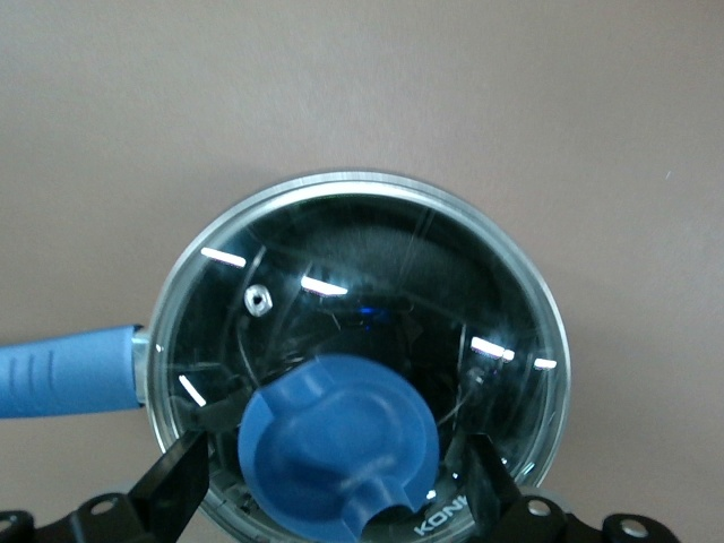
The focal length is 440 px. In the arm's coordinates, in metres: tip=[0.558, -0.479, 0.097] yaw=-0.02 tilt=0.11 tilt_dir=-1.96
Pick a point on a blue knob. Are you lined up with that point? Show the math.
Blue knob: pixel (337, 454)
Where the gripper would land: (338, 442)
Error right in the image ≈ 0.003 m
Error up in the image ≈ 0.012 m, after correcting for the viewing angle (in raw pixels, the point is below the landing spot)
Image right, in the arm's axes = (cos(yaw), sin(yaw)) = (cos(-0.02), sin(-0.02)) = (1.000, -0.020)
Image up, in the arm's axes = (-sin(yaw), cos(yaw)) = (0.020, 1.000)
Move = error right × image right + error up × image up = 0.003 × (1.000, -0.020) + 0.012 × (0.020, 1.000) = (0.003, 0.012) m
Target = tip + move = (0.558, -0.479) + (0.003, 0.012) = (0.561, -0.467) m
Distance to move = √(0.003² + 0.012²) = 0.012 m
Lined up (within 0.02 m)? 0.012 < 0.02, so yes
